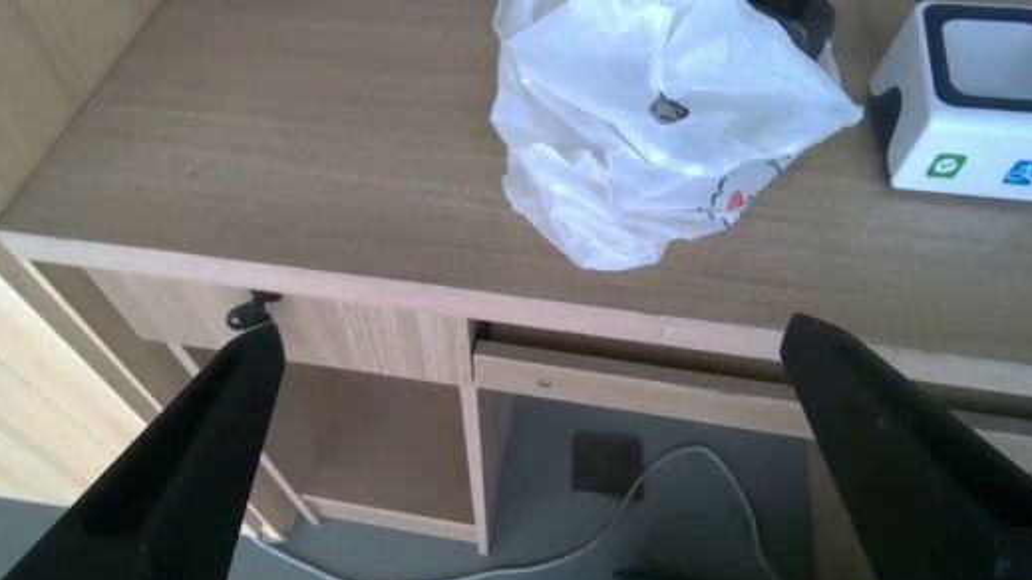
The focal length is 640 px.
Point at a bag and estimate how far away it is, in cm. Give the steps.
Pixel: (665, 100)
Endpoints: (502, 135), (828, 135)
Size in the image = 828 - 502 = 326 px
Real size ≈ 17.7 cm
Distance from the camera = focal length * real size / size in the image = 640 * 17.7 / 326 = 34.7 cm
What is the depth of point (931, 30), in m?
0.40
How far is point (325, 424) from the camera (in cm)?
99.3
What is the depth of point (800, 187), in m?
0.43
